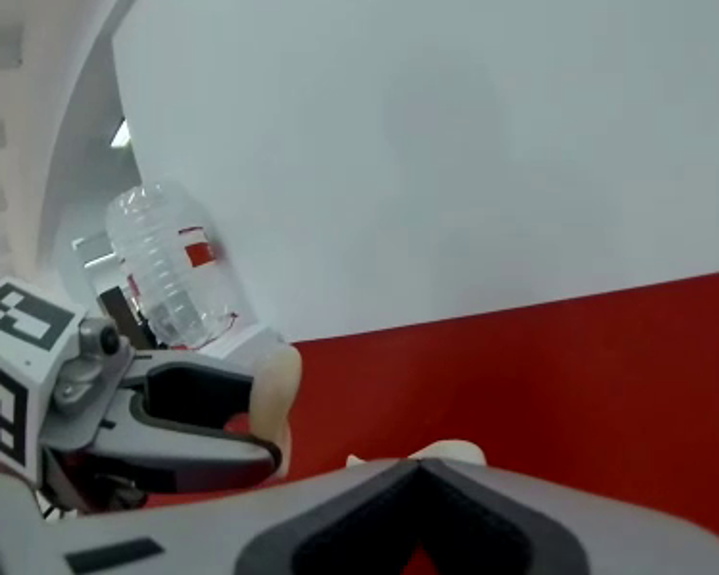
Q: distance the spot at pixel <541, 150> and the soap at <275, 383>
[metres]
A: Approx. 0.534 metres
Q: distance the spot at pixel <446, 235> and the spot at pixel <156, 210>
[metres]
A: Approx. 0.703 metres
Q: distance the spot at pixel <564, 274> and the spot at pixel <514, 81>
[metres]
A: Approx. 0.363 metres
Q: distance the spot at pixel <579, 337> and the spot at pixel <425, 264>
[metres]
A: Approx. 0.327 metres
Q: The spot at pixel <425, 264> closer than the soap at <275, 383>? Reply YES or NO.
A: NO
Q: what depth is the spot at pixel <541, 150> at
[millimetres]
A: Approx. 423 millimetres
